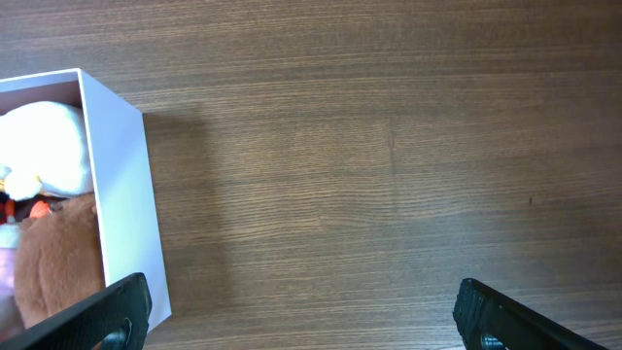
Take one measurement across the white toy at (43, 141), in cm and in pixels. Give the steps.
Physical size ≈ 6.5 cm
Opposite edges: (41, 102), (47, 193)
Size in pixels = √((47 - 41)² + (193 - 102)²) = 91 px
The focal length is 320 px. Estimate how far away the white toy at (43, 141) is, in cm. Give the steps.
Depth = focal length × physical size / size in pixels = 320 × 6.5 / 91 = 22.9 cm
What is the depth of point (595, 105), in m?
0.329
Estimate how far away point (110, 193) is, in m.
0.215
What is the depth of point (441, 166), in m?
0.310
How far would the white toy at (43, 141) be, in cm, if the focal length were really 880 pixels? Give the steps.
Depth = focal length × physical size / size in pixels = 880 × 6.5 / 91 = 62.9 cm
